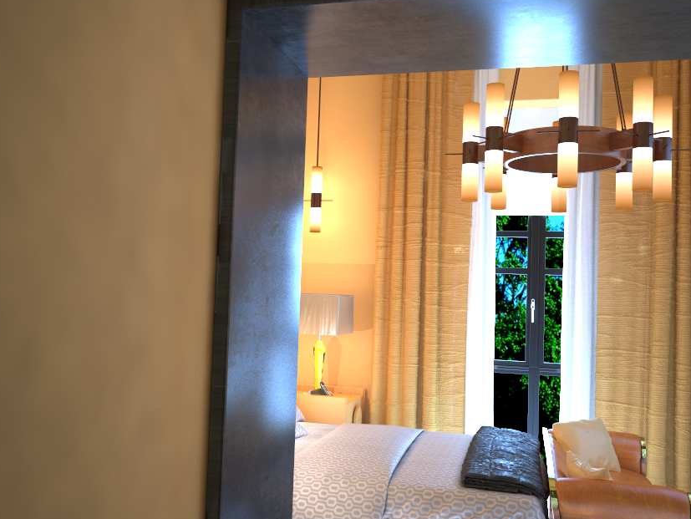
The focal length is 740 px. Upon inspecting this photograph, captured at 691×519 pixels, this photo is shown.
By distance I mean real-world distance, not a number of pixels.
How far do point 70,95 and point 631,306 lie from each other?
4967 millimetres

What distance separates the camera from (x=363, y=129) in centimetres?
615

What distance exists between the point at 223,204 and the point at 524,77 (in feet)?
15.0

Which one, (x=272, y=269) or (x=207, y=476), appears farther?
(x=272, y=269)

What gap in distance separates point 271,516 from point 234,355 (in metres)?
0.59

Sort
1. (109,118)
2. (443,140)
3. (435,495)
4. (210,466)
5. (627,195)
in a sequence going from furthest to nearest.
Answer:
(443,140) > (627,195) > (435,495) > (210,466) > (109,118)

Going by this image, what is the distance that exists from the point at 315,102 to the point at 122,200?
5031 millimetres

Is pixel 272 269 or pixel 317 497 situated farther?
pixel 317 497

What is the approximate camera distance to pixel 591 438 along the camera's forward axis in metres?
4.58

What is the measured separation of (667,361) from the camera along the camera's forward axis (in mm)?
5296

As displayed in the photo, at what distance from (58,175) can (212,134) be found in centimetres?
63

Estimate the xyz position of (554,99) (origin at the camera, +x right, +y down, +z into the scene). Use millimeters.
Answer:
(1619, -1245, 5803)

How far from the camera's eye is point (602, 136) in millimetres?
3637

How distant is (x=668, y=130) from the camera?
340 cm

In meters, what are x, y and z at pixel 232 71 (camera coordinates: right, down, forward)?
(-0.28, -0.47, 1.83)

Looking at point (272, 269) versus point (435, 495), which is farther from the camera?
point (435, 495)

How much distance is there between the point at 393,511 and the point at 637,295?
114 inches

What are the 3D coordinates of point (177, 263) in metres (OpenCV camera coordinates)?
(-0.37, 0.01, 1.61)

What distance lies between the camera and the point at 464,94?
19.0 feet

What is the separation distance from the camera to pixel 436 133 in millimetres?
5797

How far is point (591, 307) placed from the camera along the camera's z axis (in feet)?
18.1

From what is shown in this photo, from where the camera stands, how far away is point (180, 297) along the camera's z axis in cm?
162

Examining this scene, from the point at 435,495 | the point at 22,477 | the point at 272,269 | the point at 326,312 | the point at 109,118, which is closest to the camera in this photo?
the point at 22,477
